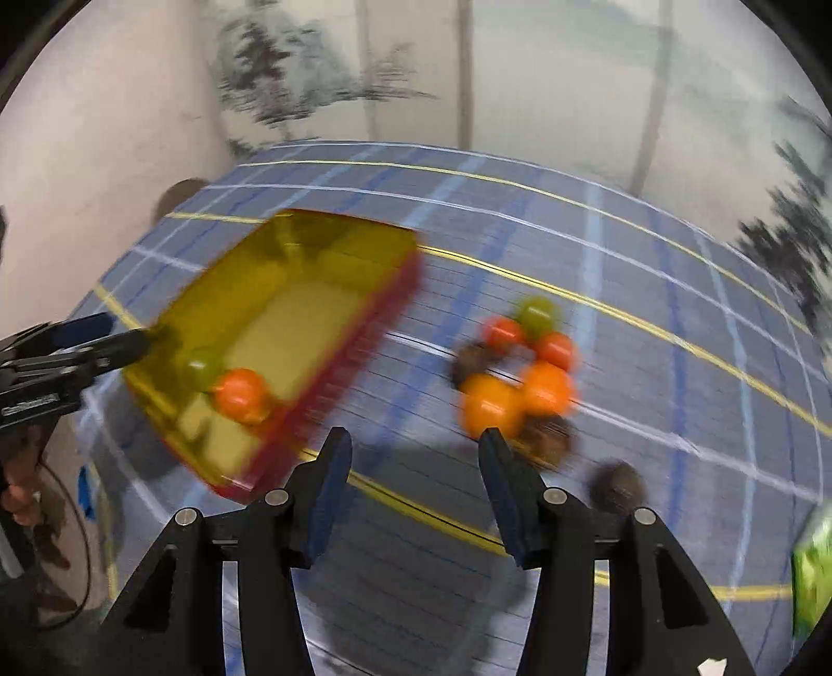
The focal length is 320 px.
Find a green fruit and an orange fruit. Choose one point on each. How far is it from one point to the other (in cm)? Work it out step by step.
Green fruit: pixel (535, 313), depth ≈ 21.5 cm
Orange fruit: pixel (492, 402), depth ≈ 17.6 cm
Difference in the image plane ≈ 7.0 cm
Depth difference = 21.5 - 17.6 = 3.9 cm
Straight-line distance = √(difference in the image plane² + depth difference²) = √(7.0² + 3.9²) = 8.0 cm
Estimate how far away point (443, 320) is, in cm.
25.4
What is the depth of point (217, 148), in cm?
129.8
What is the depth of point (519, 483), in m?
0.078
